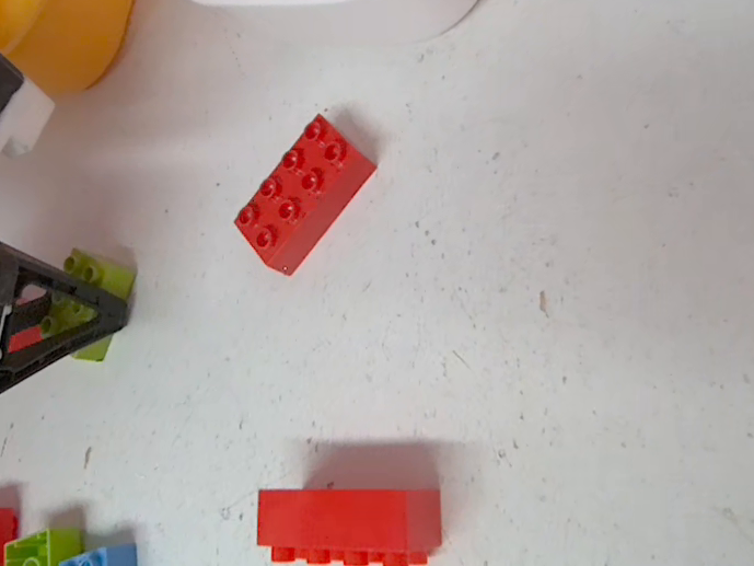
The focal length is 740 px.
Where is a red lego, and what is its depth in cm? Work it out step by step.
Pixel: (296, 205)
Edges: (258, 253), (346, 140)
Size in pixels = sqrt((346 - 258)^2 + (253 - 140)^2) = 143 px
True size: about 6.2 cm
Depth = focal length * true size / size in pixels = 740 * 6.2 / 143 = 32.1 cm
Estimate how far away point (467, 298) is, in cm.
29.9
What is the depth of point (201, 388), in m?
0.35
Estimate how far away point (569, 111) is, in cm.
29.9
